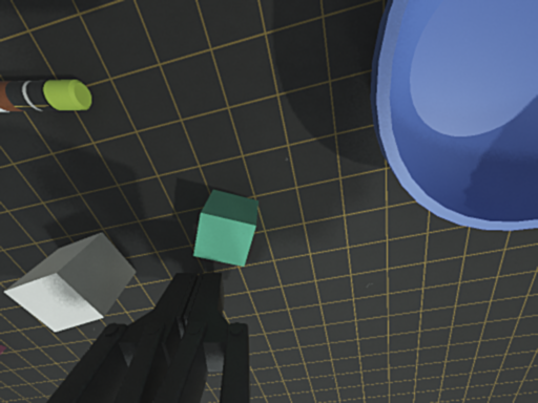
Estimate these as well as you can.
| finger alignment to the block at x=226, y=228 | 2 cm right, 4 cm up |
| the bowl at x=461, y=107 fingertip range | 13 cm |
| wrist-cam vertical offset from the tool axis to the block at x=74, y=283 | 2 cm up |
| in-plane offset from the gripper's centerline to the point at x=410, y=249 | 11 cm right, 2 cm up |
